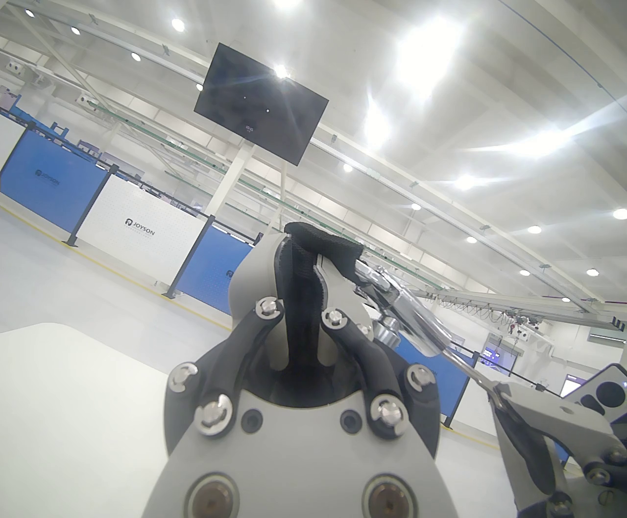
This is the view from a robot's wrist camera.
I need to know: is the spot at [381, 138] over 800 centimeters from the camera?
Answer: No.
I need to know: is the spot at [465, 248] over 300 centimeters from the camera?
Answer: Yes.
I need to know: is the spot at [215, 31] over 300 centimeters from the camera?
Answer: Yes.
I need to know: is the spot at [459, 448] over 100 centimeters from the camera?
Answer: Yes.
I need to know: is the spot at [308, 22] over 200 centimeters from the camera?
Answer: Yes.
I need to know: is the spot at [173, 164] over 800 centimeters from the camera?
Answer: No.
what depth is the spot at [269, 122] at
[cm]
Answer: 336 centimeters.
